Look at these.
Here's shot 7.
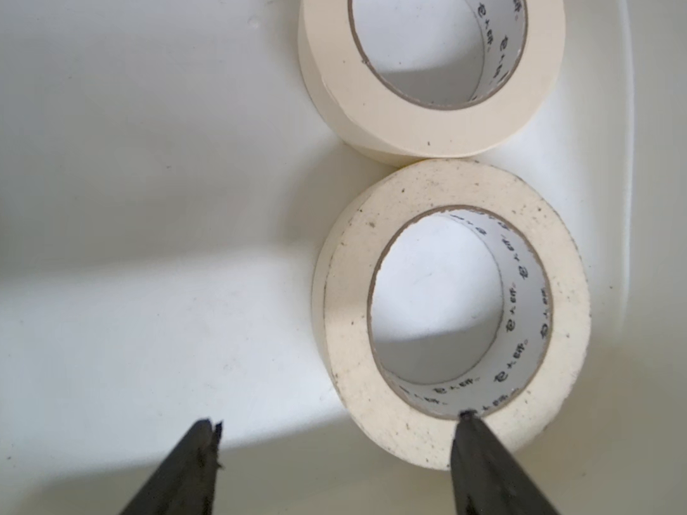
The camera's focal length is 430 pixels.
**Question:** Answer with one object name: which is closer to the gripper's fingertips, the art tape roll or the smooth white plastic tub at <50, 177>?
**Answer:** The art tape roll.

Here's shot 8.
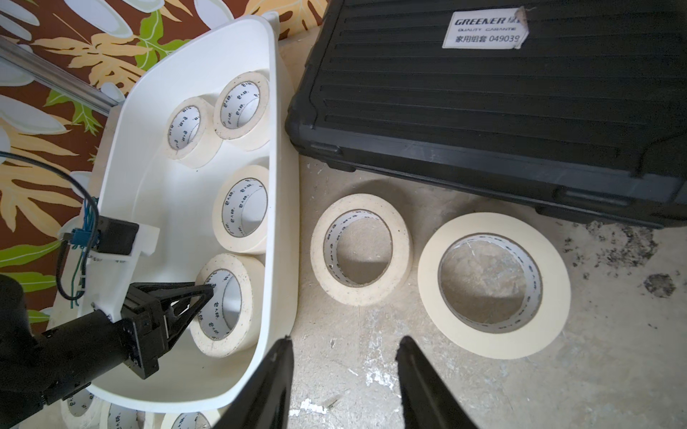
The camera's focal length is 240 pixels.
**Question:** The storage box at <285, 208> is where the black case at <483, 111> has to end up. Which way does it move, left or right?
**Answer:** Left.

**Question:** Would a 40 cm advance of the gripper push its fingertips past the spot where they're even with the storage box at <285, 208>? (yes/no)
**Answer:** Yes.

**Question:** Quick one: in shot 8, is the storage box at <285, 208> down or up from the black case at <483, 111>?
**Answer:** Down.

